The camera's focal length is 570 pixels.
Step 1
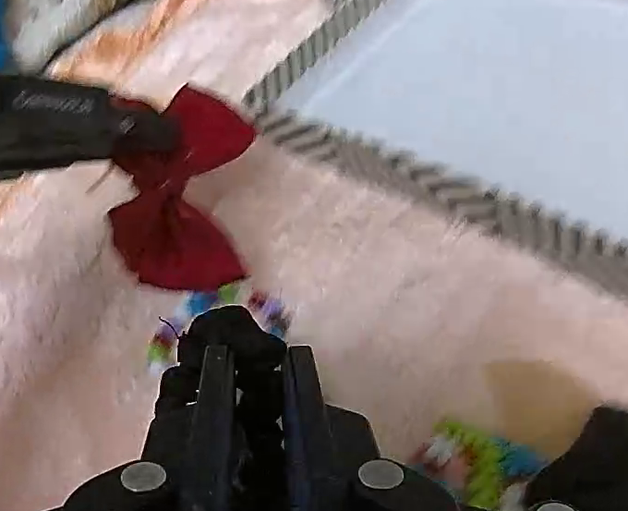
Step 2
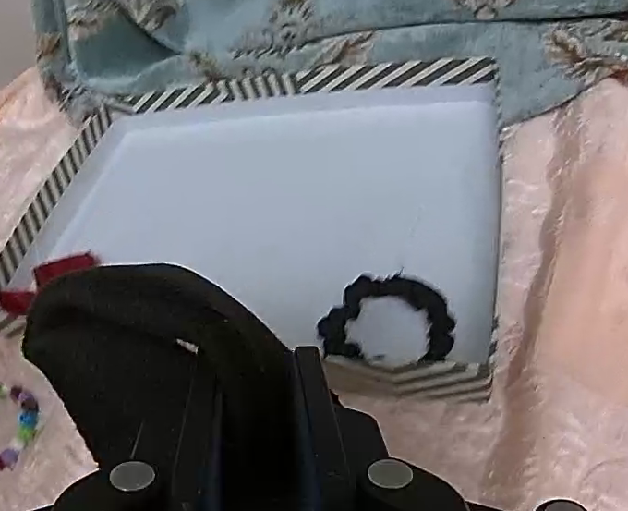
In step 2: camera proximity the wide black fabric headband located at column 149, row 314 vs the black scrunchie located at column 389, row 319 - the wide black fabric headband
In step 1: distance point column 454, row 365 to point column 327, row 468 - 0.16m
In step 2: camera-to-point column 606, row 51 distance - 0.34m
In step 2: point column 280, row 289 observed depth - 0.33m
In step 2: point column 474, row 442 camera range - 0.24m
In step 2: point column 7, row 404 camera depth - 0.32m
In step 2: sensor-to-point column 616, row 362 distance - 0.24m
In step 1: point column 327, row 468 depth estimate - 0.08m
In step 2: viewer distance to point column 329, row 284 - 0.32m
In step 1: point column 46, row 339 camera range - 0.29m
